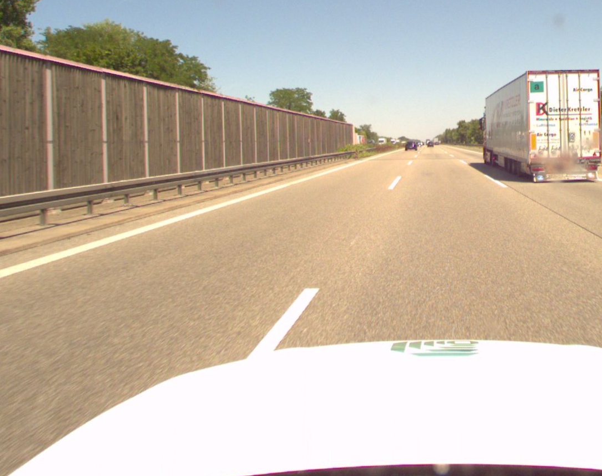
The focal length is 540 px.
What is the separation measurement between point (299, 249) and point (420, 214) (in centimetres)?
397

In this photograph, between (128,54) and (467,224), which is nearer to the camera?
(467,224)

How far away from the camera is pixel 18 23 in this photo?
75.5 m

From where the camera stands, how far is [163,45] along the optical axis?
60846mm

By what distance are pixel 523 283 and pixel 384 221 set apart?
4.96 m

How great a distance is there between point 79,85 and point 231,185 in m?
6.83

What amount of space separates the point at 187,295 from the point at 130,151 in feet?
35.8

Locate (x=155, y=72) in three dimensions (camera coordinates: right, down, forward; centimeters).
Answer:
(-1473, -1731, 5954)

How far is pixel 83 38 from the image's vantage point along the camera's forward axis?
61.5 m

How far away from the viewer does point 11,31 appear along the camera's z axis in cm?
7297

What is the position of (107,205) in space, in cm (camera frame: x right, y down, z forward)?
(-440, -87, 1436)

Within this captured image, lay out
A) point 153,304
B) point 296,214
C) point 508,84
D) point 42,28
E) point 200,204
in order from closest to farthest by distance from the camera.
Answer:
point 153,304 < point 296,214 < point 200,204 < point 508,84 < point 42,28

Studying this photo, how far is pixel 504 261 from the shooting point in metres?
6.49

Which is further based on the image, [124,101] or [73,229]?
[124,101]

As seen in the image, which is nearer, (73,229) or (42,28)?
(73,229)

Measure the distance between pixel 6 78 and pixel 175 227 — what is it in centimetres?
448

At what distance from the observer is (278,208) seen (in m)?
13.3

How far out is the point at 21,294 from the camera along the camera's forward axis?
6.63 metres

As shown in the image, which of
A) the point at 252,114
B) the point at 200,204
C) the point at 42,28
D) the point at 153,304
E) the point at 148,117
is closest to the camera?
the point at 153,304

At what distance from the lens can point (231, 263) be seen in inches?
296

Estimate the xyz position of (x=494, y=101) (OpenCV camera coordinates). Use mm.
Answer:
(9987, -6774, 25888)

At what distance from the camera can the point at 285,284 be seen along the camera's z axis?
628cm

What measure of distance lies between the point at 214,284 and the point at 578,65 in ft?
48.4
